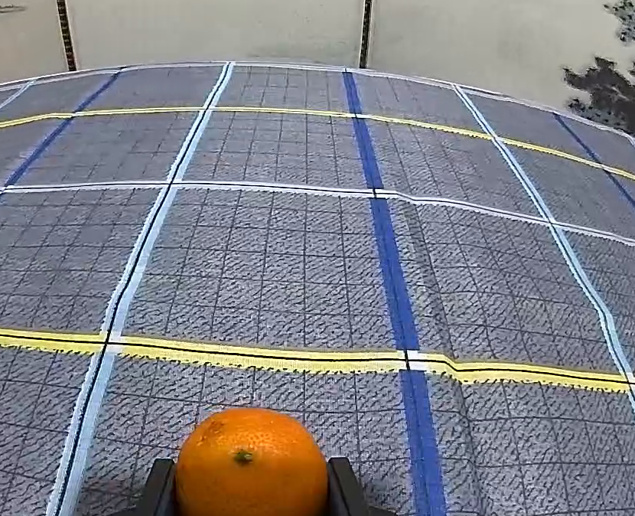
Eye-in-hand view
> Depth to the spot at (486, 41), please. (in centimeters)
approximately 64.0 centimeters
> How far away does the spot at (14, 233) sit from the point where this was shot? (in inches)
approximately 7.7 inches
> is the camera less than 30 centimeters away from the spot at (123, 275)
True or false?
true
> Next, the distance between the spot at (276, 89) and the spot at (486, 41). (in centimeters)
approximately 45.8 centimeters
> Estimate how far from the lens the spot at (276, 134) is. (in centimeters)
approximately 28.5 centimeters
